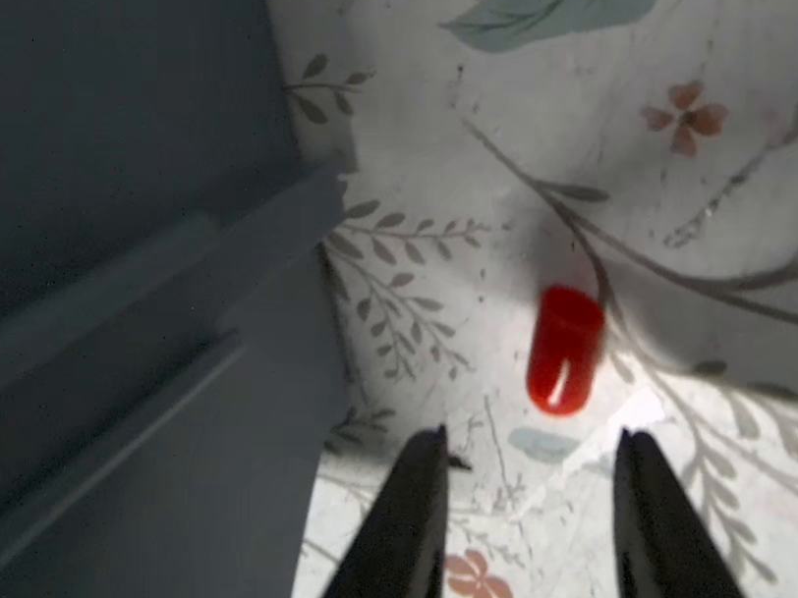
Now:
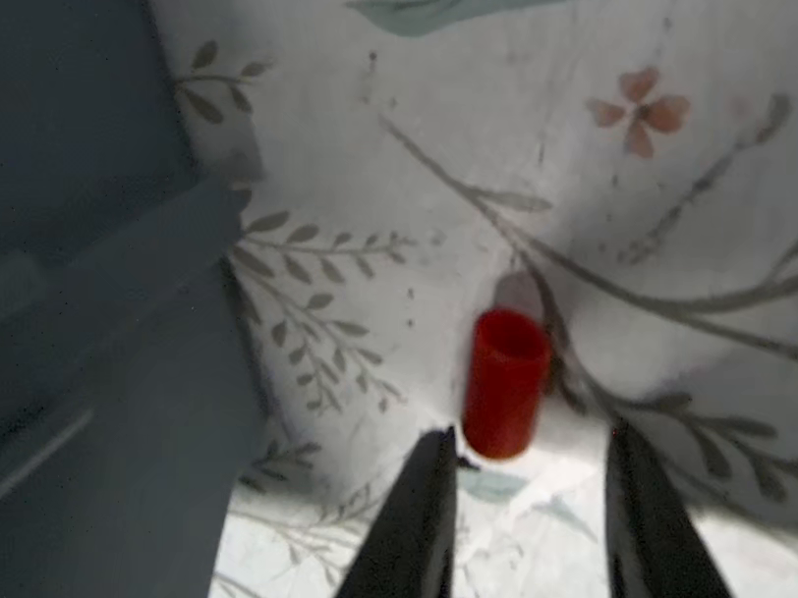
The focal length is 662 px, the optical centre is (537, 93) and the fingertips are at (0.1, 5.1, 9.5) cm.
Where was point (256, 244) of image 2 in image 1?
[348, 229]
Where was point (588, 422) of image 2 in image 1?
[634, 388]
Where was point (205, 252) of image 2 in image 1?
[316, 232]
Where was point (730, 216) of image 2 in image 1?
[760, 206]
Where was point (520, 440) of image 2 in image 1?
[576, 401]
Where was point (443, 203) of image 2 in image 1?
[515, 194]
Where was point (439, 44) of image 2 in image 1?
[518, 59]
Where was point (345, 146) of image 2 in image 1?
[432, 145]
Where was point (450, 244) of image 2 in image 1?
[519, 230]
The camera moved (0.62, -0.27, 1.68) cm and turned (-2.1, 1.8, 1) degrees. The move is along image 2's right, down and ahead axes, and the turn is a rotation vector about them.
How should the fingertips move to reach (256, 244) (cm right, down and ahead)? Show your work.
In image 1: (348, 229)
Lens distortion: small
With the camera's turn undone = (348, 229) rotated by (2.1, -1.8, -1) degrees = (329, 209)
Shift in x = 329 − 256 = 73 px
Pixels from centre = 329 − 537 = -208 px
Depth = (focal length × move right − pixels from centre × move ahead) / shift = (662 × 0.62 − (-208) × 1.68) / 73 = (410.44 − (-349.44)) / 73 = 759.88 / 73 = 10.4 cm
Right of the camera ≈ -4.4 cm
Down from the camera ≈ 2.2 cm
Offset = (right, down, depth) − fingertips = (-4.4, 2.2, 10.4) − (0.1, 5.1, 9.5) = (-4.5, -2.9, 0.9) cm
Between the fingers? no
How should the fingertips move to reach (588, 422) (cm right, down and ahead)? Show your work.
In image 1: (634, 388)
Lens distortion: small
With the camera's turn undone = (634, 388) rotated by (2.1, -1.8, -1) degrees = (616, 357)
Shift in y = 357 − 422 = -65 px
Pixels from centre = 357 − 93 = 264 px
Depth = (focal length × move down − pixels from centre × move ahead) / shift = (662 × (-0.27) − 264 × 1.68) / (-65) = (-178.74 − 443.52) / (-65) = -622.26 / (-65) = 9.6 cm
Right of the camera ≈ 0.7 cm
Down from the camera ≈ 4.5 cm
Offset = (right, down, depth) − fingertips = (0.7, 4.5, 9.6) − (0.1, 5.1, 9.5) = (0.6, -0.6, 0.1) cm
Between the fingers? yes
